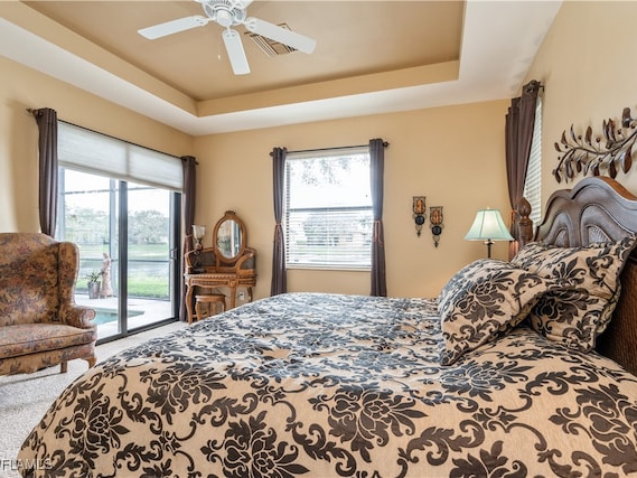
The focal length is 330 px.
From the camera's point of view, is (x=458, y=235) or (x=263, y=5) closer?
(x=263, y=5)

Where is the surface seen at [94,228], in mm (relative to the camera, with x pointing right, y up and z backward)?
(-2460, 109, -3715)

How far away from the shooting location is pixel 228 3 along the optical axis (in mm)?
2025

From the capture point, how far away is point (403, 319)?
5.75ft

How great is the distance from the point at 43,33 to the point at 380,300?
327cm

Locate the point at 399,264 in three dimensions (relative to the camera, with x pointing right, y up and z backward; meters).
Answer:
(0.96, -0.31, -3.78)

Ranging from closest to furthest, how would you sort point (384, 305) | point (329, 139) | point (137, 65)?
point (384, 305) → point (137, 65) → point (329, 139)

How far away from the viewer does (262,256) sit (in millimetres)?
4432

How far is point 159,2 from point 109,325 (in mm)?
3310

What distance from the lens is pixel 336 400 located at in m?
0.89

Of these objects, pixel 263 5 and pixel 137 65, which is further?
pixel 137 65

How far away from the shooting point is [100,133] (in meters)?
3.56

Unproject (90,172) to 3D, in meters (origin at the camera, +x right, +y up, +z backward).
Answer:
(-2.34, 0.68, -3.47)

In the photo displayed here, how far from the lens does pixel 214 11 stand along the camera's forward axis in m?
2.12

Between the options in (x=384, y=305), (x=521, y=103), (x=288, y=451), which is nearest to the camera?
(x=288, y=451)

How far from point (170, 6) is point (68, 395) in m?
2.67

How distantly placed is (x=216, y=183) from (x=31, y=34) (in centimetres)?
238

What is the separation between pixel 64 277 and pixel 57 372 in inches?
32.0

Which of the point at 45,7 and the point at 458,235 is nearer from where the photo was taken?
the point at 45,7

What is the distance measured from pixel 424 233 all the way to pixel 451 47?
6.05ft

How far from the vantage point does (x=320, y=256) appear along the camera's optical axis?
4.17 m

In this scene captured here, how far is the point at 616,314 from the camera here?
3.29 feet

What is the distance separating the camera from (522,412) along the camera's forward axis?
749mm
